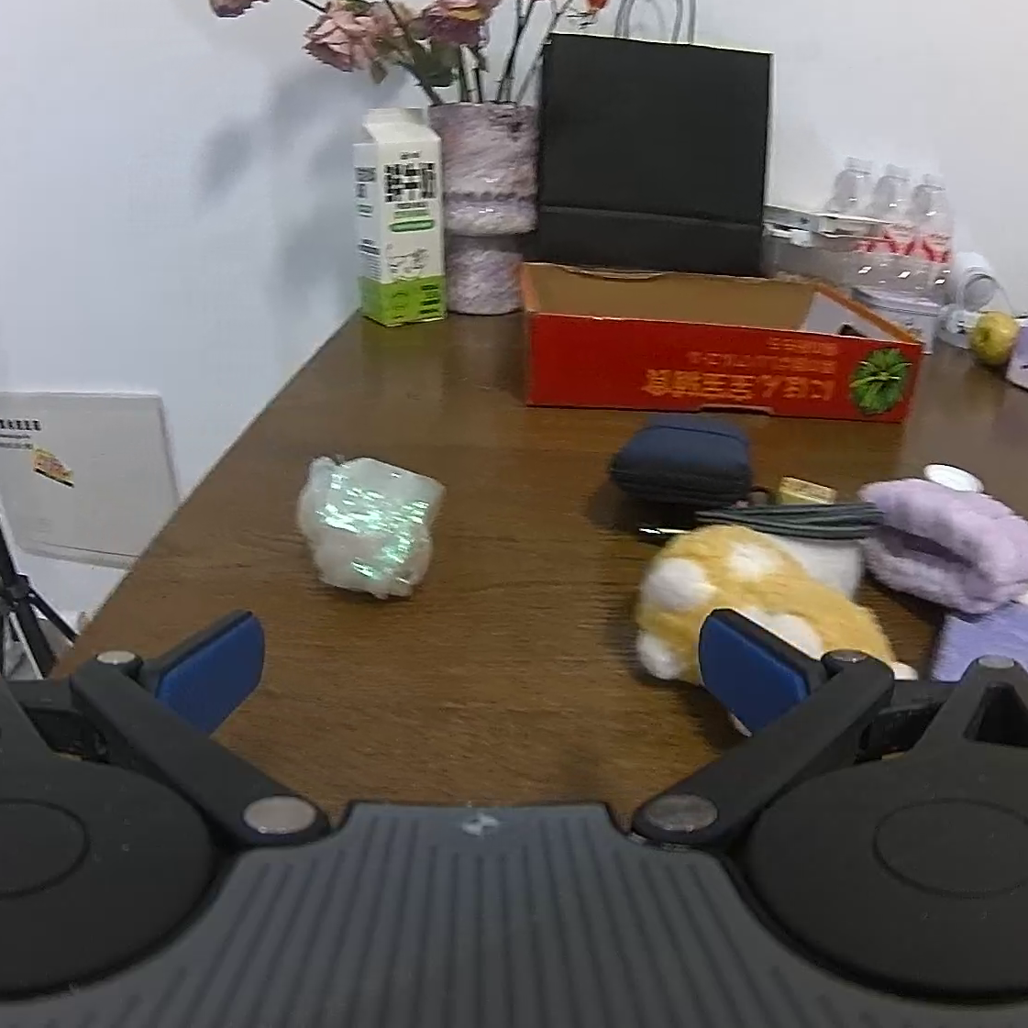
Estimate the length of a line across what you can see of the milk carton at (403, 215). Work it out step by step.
Real size ≈ 9.0 cm
Endpoints: (356, 217), (441, 215)
Size in the image = √((441 - 356)² + (217 - 215)²) = 85 px
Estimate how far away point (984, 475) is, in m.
0.410
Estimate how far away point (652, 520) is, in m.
0.363
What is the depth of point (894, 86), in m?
0.695
